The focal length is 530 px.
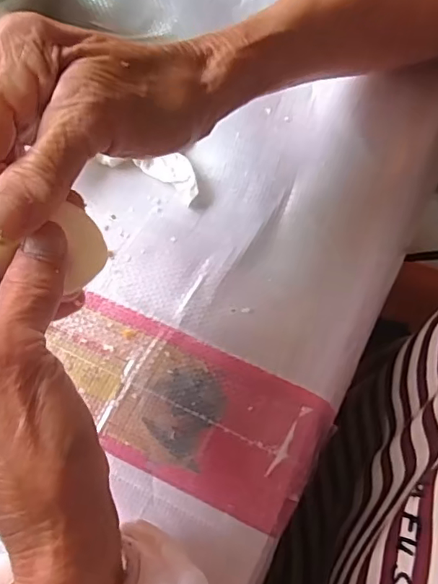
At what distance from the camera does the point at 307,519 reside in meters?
0.382

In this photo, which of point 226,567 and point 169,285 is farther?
point 169,285

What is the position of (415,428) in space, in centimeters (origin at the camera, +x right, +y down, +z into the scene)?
(10.0, 7.3, 29.6)

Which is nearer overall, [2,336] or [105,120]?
[2,336]

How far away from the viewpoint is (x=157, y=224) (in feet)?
1.007

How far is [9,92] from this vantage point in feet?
0.556

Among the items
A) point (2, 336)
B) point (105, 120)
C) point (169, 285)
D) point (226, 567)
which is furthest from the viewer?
point (169, 285)

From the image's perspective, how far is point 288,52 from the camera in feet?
0.801

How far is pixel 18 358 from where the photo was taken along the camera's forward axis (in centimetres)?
15.1

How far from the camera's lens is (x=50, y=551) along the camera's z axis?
15.1 centimetres

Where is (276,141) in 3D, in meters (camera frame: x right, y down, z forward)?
(0.030, -0.089, 0.332)

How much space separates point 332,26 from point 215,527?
24.0 cm

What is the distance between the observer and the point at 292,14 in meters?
0.241

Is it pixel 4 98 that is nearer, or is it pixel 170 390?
pixel 4 98

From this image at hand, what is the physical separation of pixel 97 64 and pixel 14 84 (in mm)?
28

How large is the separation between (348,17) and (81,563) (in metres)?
0.253

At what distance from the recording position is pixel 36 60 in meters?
0.170

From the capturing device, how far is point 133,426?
0.267 meters

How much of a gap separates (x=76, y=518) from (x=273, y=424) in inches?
5.46

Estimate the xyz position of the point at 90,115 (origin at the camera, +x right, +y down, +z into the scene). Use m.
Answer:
(-0.044, -0.058, 0.174)

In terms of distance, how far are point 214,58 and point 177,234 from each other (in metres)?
0.110

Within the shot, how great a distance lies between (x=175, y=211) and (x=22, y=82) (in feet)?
0.479

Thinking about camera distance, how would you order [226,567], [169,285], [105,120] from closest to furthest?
[105,120] → [226,567] → [169,285]
